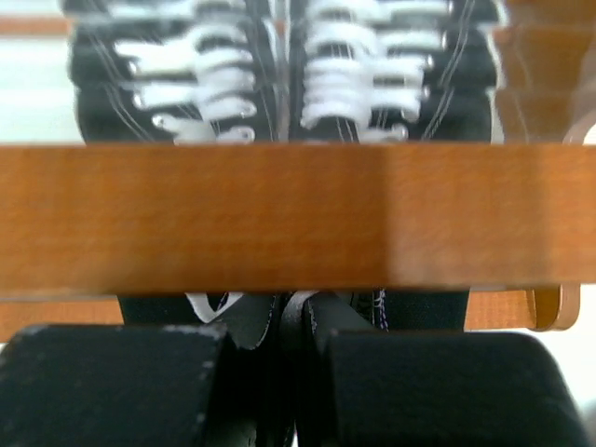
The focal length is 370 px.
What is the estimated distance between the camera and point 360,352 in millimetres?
37

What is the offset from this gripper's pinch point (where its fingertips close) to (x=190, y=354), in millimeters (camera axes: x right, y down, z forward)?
(-8, -5, -112)

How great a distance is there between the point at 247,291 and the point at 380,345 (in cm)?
6.9

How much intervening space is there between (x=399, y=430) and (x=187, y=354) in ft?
0.07

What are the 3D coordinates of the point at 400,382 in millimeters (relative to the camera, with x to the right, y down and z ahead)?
(9, 14, 31)

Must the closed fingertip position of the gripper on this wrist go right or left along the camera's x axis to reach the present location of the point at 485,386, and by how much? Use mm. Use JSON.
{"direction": "right", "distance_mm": 19}

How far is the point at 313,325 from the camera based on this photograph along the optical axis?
8.3cm

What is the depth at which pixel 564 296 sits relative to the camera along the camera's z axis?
18.1 cm

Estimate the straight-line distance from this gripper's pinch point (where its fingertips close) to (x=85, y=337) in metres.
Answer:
0.12

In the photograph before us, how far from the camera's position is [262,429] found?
80mm

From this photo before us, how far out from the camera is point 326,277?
0.10 meters

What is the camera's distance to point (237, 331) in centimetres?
7.8

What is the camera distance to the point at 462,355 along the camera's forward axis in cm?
3.3

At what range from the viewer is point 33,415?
0.03m

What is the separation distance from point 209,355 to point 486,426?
0.03 m

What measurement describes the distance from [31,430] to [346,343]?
2.9 cm

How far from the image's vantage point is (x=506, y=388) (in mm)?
31

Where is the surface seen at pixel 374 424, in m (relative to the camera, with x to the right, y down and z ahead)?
(0.007, 0.018, 0.032)

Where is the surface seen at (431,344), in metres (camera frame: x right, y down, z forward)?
(0.012, 0.011, 0.033)

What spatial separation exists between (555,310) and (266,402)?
17.0 cm
